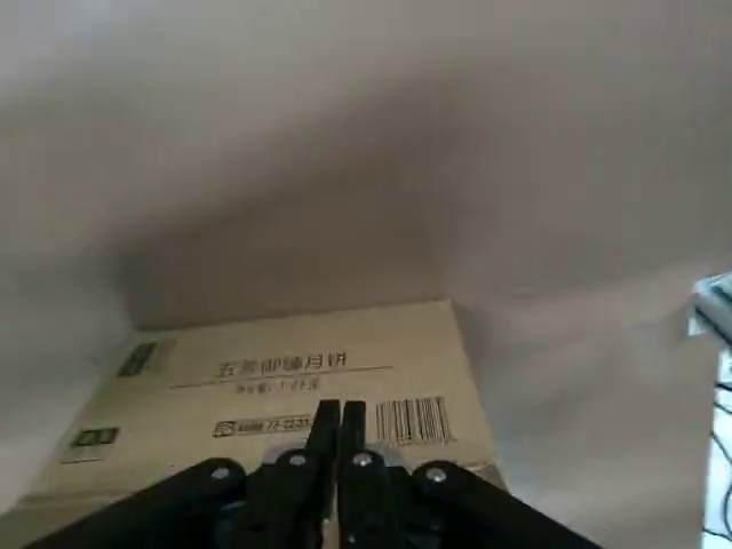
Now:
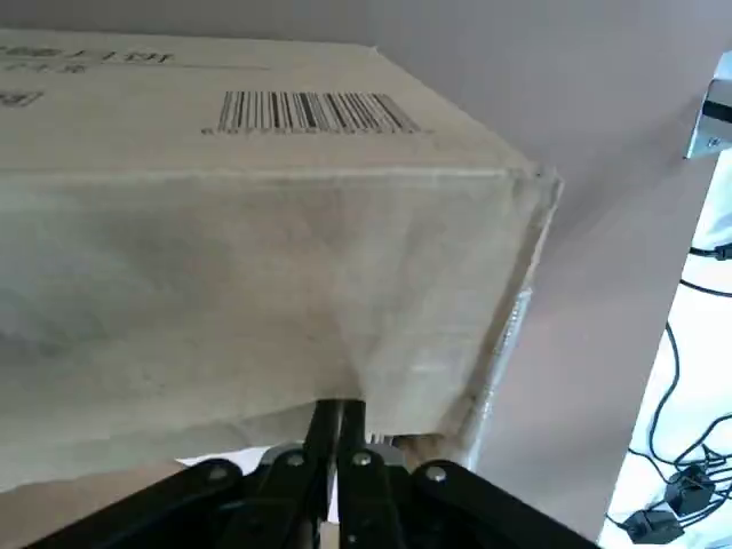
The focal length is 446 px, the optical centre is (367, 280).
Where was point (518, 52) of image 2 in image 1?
[547, 293]
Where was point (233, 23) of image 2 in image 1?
[378, 304]
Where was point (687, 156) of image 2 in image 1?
[689, 334]
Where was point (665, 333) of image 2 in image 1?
[712, 441]
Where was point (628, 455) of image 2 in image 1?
[705, 536]
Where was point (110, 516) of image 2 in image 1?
on the gripper
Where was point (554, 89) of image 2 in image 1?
[575, 308]
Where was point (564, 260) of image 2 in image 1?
[603, 397]
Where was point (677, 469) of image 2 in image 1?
out of view
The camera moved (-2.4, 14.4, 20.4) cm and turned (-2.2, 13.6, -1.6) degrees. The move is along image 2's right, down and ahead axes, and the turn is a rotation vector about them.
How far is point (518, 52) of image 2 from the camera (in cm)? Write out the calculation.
Same point in image 1: (547, 293)
Lens distortion: small
Without the rotation = (547, 293) rotated by (2.2, -13.6, 1.6) degrees = (432, 279)
Parallax in y = 279 - 52 = 227 px
Pixels from centre = 279 - 280 = -1 px
Depth = (focal length * move down - pixels from centre * move ahead) / parallax = (446 * 14.4 - (-1) * 20.4) / 227 = (6422.4 - (-20.4)) / 227 = 6442.8 / 227 = 28.4 cm
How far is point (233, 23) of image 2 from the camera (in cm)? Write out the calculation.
Same point in image 1: (378, 304)
Lens distortion: small
Without the rotation = (378, 304) rotated by (2.2, -13.6, 1.6) degrees = (270, 286)
Parallax in y = 286 - 23 = 263 px
Pixels from centre = 286 - 280 = 6 px
Depth = (focal length * move down - pixels from centre * move ahead) / parallax = (446 * 14.4 - 6 * 20.4) / 263 = (6422.4 - 122.4) / 263 = 6300 / 263 = 24.0 cm
